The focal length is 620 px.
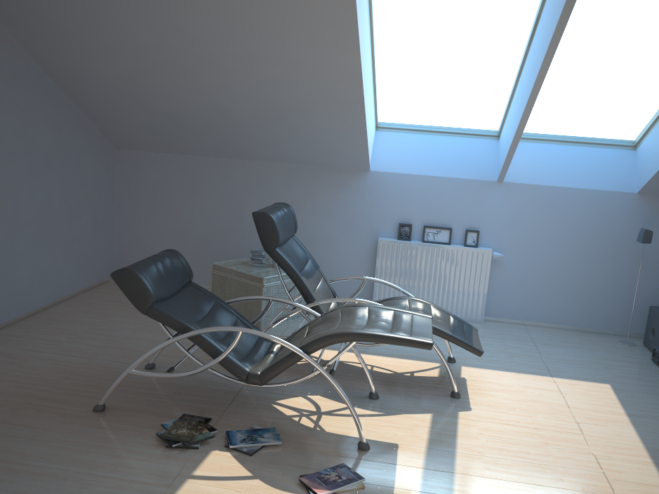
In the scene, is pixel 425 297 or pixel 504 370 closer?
pixel 504 370

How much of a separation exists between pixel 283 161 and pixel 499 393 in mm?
3372

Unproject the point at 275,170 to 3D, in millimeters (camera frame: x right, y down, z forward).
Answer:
(-591, -840, 6814)

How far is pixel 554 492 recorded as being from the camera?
3441mm

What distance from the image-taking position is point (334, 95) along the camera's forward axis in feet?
17.4

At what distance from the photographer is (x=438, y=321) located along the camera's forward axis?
4.94 meters

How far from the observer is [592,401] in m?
4.75

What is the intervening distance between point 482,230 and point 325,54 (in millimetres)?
2771

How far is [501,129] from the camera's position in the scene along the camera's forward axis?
6.52 m

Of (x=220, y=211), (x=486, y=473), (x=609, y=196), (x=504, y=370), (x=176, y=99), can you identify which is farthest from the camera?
(x=220, y=211)

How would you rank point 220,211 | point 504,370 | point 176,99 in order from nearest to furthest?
1. point 504,370
2. point 176,99
3. point 220,211

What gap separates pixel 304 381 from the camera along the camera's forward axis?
4.72m

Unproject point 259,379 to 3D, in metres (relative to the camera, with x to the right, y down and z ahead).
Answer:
(-0.43, 0.82, 3.85)

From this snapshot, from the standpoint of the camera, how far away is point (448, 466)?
3.63 meters

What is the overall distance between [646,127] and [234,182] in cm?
428

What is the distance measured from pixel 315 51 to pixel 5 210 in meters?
2.93

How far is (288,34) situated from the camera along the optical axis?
4.60m

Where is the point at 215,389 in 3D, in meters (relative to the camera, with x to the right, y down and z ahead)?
(-0.81, 1.02, 4.45)

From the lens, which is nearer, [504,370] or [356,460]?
[356,460]

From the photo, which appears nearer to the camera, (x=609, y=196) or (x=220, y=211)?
(x=609, y=196)

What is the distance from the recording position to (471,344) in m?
4.65

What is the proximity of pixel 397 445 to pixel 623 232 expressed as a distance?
12.7 ft

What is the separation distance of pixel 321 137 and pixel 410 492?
3.69m
